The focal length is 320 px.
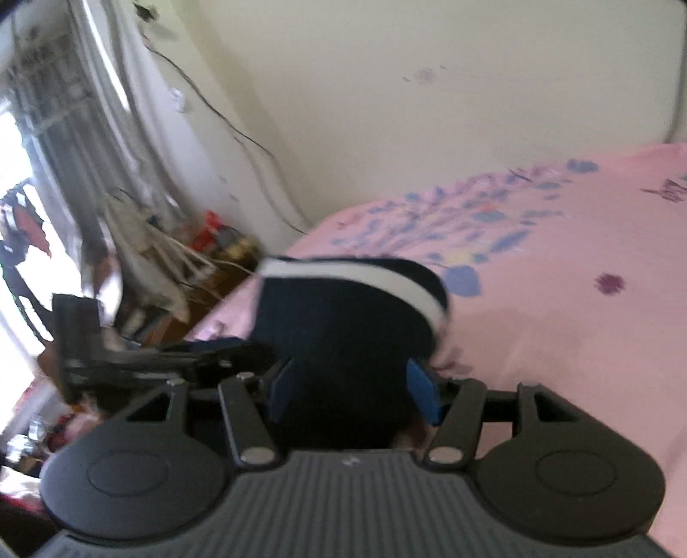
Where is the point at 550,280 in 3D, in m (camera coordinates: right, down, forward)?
(0.165, -0.007, 0.228)

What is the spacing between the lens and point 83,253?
1.368 meters

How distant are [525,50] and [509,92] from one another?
0.254ft

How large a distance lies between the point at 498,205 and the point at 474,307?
0.221 metres

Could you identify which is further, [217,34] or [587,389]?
[217,34]

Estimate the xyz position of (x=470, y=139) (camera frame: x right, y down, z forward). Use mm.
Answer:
(204, -254, 475)

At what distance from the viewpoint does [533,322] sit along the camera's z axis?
20.3cm

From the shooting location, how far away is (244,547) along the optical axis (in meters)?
0.031

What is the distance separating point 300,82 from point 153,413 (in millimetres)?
719

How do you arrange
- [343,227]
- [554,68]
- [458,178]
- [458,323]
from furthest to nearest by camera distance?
[343,227]
[458,178]
[554,68]
[458,323]

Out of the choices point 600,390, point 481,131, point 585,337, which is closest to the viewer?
point 600,390

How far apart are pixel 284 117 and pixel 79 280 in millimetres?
1597

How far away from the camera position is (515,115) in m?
0.392

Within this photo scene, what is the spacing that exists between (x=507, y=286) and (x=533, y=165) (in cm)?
30.9

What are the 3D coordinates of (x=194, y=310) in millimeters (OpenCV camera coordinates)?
(-431, 61, 804)

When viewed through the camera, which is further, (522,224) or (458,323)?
(522,224)

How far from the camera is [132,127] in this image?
0.891 meters

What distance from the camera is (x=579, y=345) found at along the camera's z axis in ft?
0.537

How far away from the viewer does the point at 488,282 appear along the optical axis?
272 mm

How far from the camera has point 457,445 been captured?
5.9 cm

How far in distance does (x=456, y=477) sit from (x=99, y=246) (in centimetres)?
212.7

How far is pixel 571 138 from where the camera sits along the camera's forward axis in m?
0.354

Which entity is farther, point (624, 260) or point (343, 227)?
point (343, 227)
